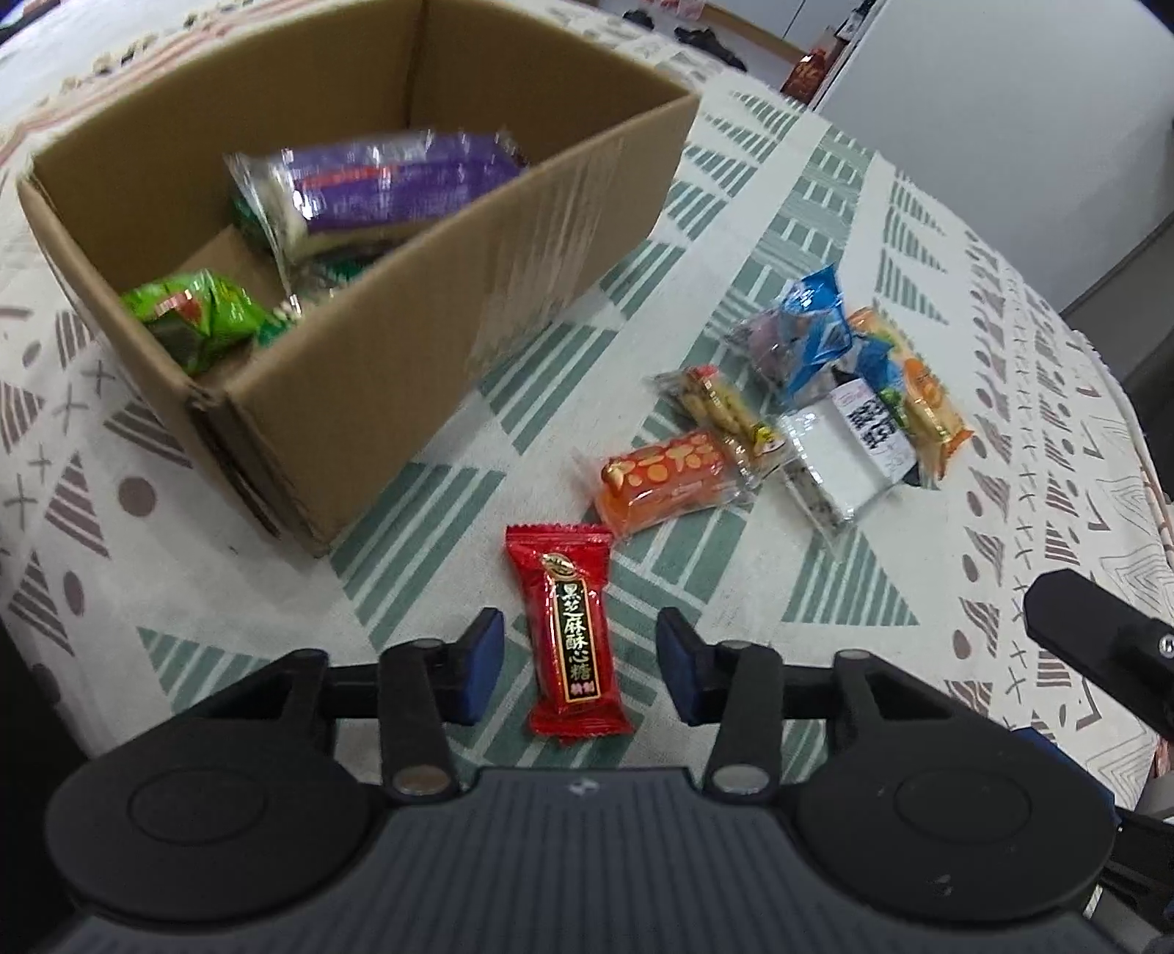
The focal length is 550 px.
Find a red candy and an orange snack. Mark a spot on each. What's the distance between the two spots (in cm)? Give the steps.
Red candy: pixel (560, 561), depth ~ 16.3 cm
Orange snack: pixel (682, 475), depth ~ 17.9 cm
Offset across the image ~ 4.8 cm
Depth offset = 17.9 - 16.3 = 1.6 cm
Straight-line distance = sqrt(offset across the image**2 + depth offset**2) = sqrt(4.8**2 + 1.6**2) = 5.1 cm
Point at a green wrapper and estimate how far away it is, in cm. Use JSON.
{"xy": [197, 316], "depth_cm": 14.2}
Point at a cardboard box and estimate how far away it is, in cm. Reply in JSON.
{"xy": [307, 425], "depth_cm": 9.4}
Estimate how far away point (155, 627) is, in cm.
13.0
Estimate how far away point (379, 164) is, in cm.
15.6
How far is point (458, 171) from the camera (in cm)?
17.7
